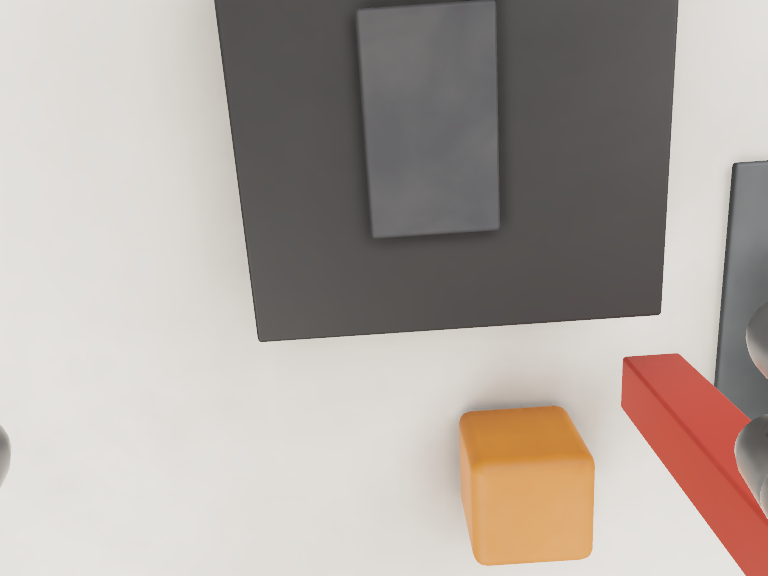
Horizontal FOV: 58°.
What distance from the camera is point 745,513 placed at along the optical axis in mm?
243

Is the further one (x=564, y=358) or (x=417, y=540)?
(x=417, y=540)

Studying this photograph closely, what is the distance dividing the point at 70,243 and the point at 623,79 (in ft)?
1.035

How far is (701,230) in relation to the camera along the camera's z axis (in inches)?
16.33

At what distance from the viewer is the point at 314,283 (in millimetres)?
335

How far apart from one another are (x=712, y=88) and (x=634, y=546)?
305 millimetres

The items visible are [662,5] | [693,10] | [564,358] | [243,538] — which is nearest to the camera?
[662,5]

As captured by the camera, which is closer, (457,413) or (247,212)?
(247,212)

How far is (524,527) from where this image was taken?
39.3cm

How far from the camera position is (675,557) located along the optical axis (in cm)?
48.5

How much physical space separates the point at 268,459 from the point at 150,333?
112mm

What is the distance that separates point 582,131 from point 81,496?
0.387 metres

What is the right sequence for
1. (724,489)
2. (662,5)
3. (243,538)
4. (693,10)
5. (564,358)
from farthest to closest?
(243,538) > (564,358) > (693,10) > (662,5) > (724,489)

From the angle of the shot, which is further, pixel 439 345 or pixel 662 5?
pixel 439 345

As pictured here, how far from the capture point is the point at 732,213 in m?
0.408

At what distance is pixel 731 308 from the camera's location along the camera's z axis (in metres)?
0.425

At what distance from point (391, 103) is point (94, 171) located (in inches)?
7.63

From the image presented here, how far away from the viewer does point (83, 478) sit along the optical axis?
0.458 meters

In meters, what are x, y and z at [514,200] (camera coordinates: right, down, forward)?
(0.061, -0.041, 0.325)

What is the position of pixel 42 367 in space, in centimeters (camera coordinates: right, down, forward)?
(-21.3, 5.0, 43.4)

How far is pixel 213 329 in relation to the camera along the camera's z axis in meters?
0.429

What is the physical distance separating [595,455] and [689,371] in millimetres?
139

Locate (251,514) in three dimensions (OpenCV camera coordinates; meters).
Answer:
(-0.089, 0.152, 0.469)
